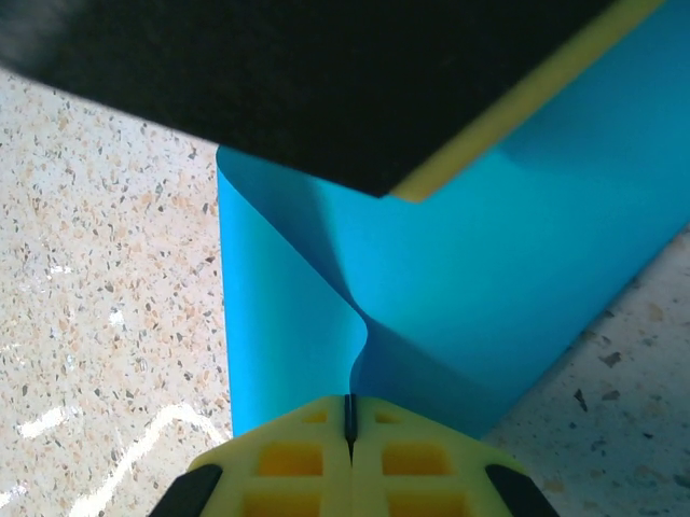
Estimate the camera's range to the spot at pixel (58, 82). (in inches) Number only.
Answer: 1.2
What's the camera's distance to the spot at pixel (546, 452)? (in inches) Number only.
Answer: 3.4
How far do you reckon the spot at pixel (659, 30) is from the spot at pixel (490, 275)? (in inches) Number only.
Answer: 2.0
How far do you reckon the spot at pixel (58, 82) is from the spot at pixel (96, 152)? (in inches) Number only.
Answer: 5.5
